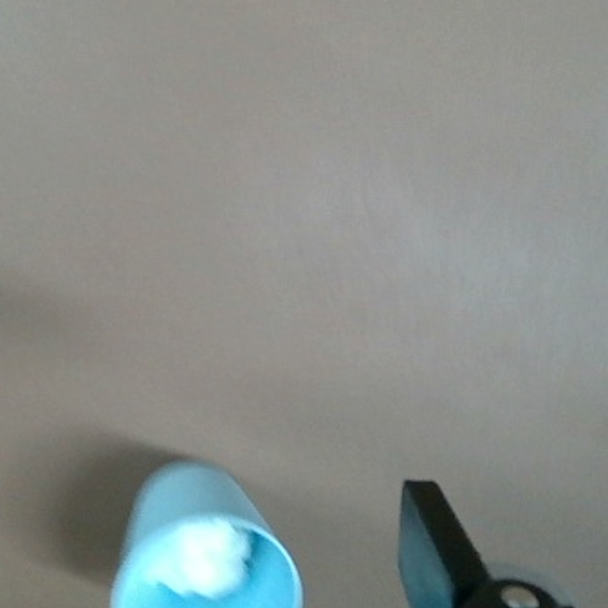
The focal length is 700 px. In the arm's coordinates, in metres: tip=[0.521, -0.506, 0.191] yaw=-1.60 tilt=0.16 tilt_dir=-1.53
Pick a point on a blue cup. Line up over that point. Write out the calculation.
Blue cup: at (202, 589)
Spot straight below the gripper: (159, 350)
Offset right in the image ≈ 0.015 m
Offset up in the image ≈ -0.109 m
Image right, in the arm's axes = (cos(yaw), sin(yaw)) = (cos(-1.60), sin(-1.60)) = (-0.029, -1.000)
Image up, in the arm's axes = (-sin(yaw), cos(yaw)) = (1.000, -0.029)
Move = offset right * image right + offset up * image up = 0.015 * (-0.029, -1.000) + (-0.109) * (1.000, -0.029) = (-0.109, -0.012) m
New position = tip + move = (0.521, -0.506) + (-0.109, -0.012) = (0.412, -0.518) m
Distance to move = sqrt((-0.109)^2 + (-0.012)^2) = 0.110 m
Lined up already (within 0.02 m)? 0.110 >= 0.02, so no
